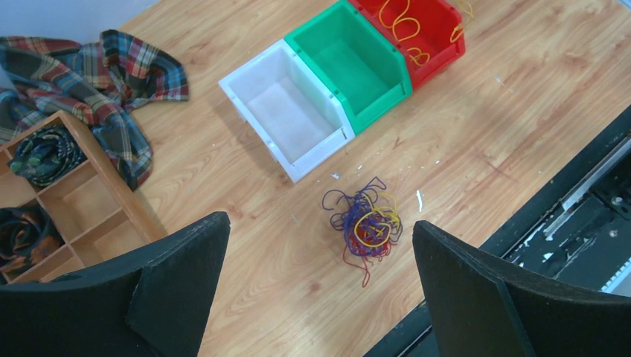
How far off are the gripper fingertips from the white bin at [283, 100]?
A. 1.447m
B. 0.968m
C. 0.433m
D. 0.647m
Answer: C. 0.433m
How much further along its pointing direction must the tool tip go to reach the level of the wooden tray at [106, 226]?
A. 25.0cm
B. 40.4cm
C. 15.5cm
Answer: C. 15.5cm
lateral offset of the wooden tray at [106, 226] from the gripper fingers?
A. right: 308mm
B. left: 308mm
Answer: B. left: 308mm
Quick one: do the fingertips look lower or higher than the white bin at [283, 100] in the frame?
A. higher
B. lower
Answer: B. lower
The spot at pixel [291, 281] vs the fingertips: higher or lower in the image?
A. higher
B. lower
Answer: B. lower
